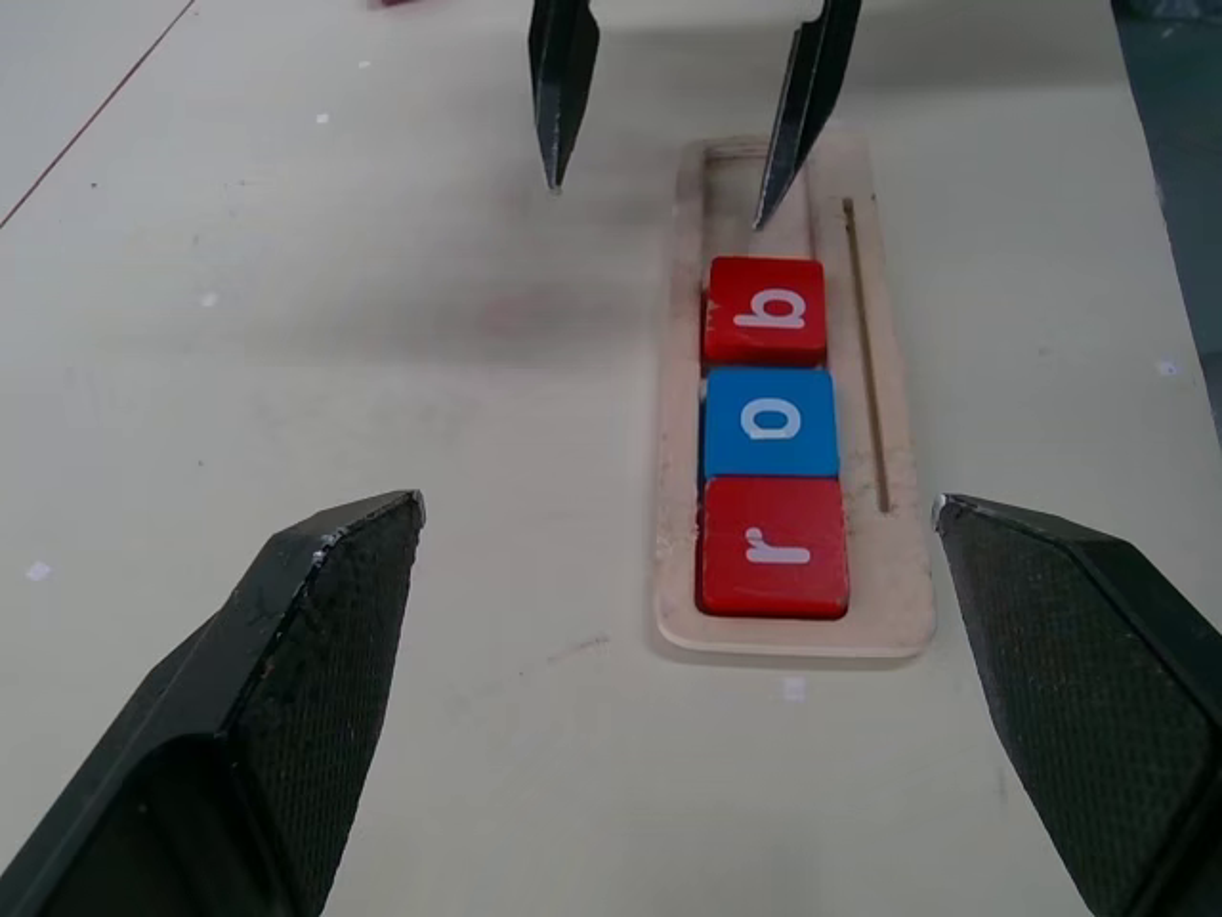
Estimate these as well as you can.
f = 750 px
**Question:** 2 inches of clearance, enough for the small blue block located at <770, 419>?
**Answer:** Yes.

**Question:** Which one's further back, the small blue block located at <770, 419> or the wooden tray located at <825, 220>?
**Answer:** The wooden tray.

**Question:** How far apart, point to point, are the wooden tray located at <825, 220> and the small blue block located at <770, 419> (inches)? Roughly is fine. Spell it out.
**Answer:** Three inches.

